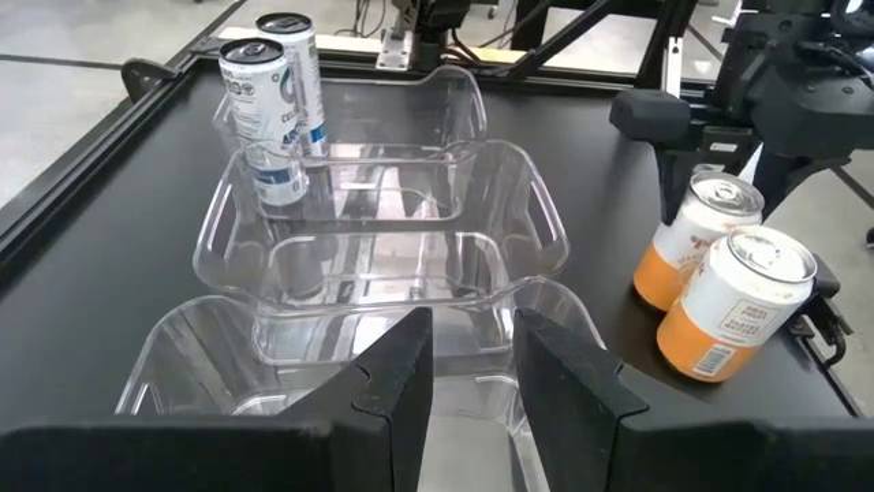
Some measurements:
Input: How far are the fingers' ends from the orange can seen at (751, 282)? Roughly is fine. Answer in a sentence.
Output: From the fingertips, the distance to the orange can seen at (751, 282) comes to 26 cm.
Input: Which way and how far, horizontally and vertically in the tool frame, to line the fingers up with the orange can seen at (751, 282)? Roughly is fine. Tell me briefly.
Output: Move 19 cm right and 6 cm down.
